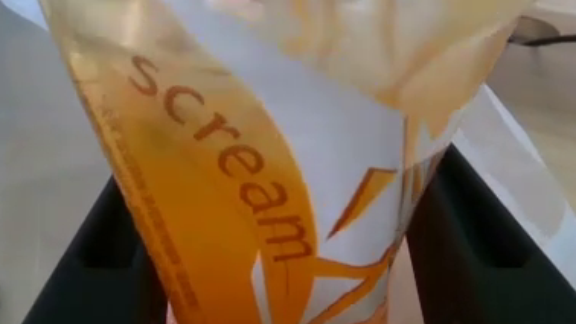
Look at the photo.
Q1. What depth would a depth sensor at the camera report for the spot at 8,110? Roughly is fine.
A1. 245 mm.

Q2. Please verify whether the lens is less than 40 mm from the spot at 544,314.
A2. No.

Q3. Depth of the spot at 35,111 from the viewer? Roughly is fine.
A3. 246 mm.

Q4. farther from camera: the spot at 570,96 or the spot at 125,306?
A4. The spot at 570,96.

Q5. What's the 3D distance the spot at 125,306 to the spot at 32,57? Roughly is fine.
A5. 245 mm.

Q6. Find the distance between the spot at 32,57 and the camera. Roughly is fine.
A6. 270 mm.

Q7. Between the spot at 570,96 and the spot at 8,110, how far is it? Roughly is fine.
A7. 332 mm.

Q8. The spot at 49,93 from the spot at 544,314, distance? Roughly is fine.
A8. 248 mm.

